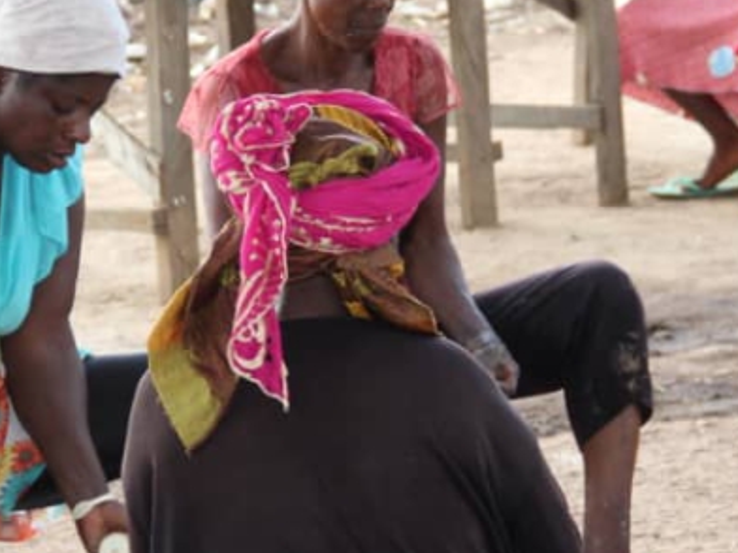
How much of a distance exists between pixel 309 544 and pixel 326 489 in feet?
0.25

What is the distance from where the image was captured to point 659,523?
33.4ft

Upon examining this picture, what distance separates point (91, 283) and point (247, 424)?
944 cm

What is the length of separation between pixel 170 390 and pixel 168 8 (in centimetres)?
825

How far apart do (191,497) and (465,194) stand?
33.2 ft

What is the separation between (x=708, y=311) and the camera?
13.8m

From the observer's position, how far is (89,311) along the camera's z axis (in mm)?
14305

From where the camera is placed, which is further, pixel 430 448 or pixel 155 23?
pixel 155 23

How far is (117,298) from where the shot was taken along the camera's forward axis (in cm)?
1464

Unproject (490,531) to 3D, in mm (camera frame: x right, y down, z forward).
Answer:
(152, 319, 5849)

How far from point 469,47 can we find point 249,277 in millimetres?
10127

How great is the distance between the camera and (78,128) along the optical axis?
7.37m

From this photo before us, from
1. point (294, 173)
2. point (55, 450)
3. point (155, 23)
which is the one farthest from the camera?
point (155, 23)

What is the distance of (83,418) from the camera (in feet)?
25.7

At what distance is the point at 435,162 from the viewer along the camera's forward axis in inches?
234

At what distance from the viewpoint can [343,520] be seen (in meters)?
5.66

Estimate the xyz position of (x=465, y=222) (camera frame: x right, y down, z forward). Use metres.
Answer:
(0.33, -0.18, 15.90)

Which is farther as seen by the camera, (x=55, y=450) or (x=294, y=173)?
(x=55, y=450)

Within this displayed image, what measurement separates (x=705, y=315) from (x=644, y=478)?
112 inches

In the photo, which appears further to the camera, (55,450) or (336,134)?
(55,450)

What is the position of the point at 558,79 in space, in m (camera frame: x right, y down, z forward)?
(0.84, -0.87, 20.76)

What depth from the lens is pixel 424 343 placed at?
226 inches

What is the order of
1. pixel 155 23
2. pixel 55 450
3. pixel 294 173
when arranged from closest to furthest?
pixel 294 173 → pixel 55 450 → pixel 155 23
